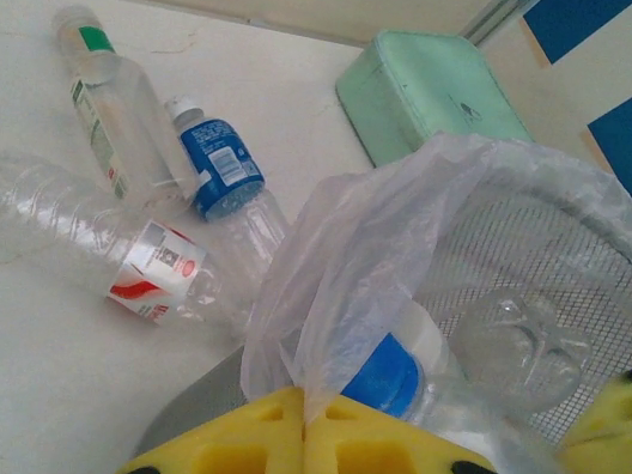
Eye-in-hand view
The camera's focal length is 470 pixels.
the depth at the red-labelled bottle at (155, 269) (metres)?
~0.326 metres

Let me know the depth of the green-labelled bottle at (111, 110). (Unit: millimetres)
~372 millimetres

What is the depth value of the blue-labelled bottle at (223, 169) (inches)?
~15.6 inches

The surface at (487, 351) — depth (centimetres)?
~19.1 centimetres

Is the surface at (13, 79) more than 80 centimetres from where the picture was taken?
nope

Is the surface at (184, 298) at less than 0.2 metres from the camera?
nope

